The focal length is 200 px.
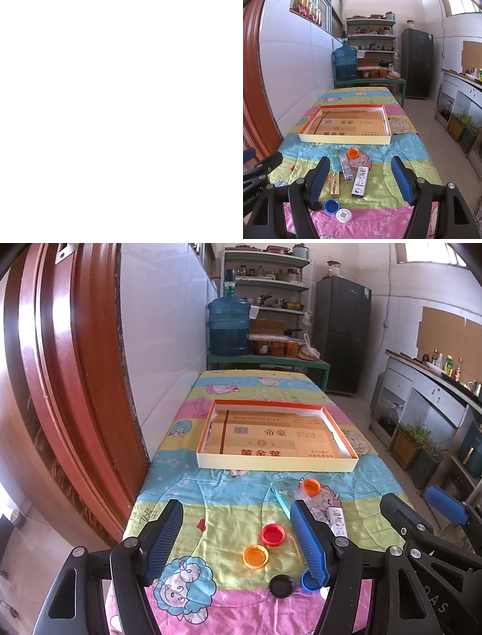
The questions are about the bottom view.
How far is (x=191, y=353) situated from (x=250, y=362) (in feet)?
1.853

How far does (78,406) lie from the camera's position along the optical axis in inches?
6.90

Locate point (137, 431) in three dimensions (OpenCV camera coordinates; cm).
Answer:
(-17.2, -1.4, 29.3)

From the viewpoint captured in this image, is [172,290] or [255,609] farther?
[172,290]

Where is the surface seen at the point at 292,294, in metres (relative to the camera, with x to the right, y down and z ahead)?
(0.654, -1.863, 1.947)

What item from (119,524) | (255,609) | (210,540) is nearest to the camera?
(255,609)

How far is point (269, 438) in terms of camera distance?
416mm

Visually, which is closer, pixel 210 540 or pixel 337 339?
pixel 210 540

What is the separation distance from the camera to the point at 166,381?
433 millimetres

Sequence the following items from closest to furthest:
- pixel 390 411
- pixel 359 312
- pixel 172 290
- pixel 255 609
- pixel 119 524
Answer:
pixel 255 609 < pixel 119 524 < pixel 172 290 < pixel 390 411 < pixel 359 312

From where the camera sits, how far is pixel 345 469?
337 mm

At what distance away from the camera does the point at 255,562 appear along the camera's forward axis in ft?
0.669

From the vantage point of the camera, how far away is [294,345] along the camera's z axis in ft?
3.924

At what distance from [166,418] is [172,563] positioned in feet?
1.091

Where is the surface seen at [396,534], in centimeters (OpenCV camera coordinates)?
(25.9, 15.2, 21.6)

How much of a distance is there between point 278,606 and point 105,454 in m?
0.289

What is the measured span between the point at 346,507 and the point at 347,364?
7.571 feet

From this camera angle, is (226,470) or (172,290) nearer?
(226,470)

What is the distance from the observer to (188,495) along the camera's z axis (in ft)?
0.946

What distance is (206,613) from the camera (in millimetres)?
146

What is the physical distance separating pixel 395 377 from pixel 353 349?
979 mm

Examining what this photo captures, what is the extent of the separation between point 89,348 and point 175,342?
353mm

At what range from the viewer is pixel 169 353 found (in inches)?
17.08
